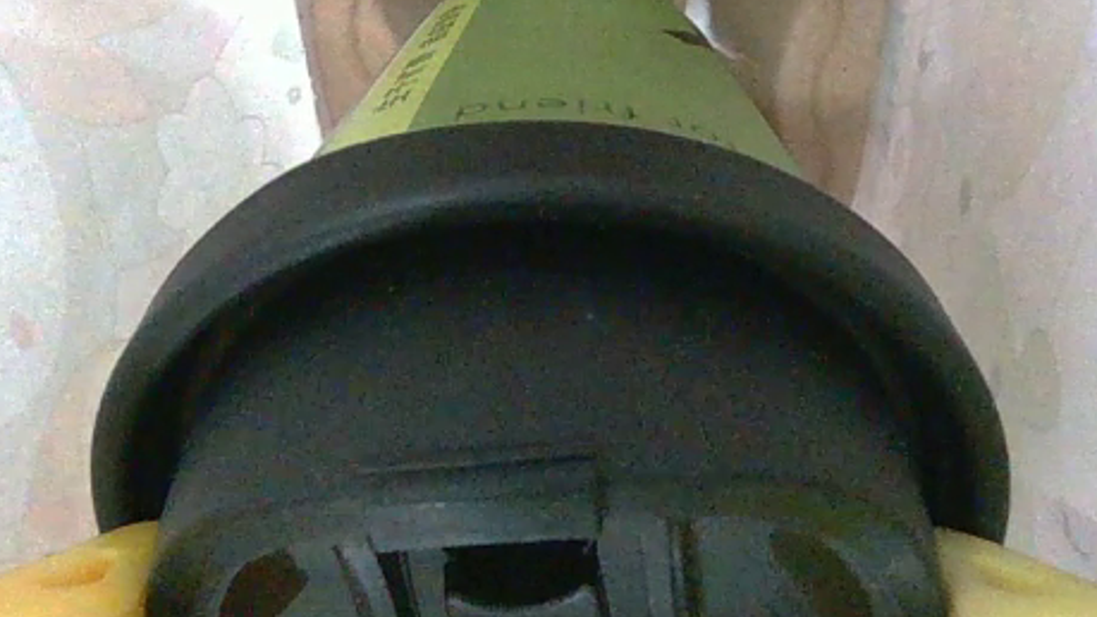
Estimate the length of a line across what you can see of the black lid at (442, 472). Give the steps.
Real span ≈ 8.8 cm
Edge pixels: (96, 472), (1004, 472)
Span in the image = 1004 - 96 = 908 px
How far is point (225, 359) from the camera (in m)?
0.09
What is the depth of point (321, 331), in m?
0.08
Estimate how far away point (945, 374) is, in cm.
8.3
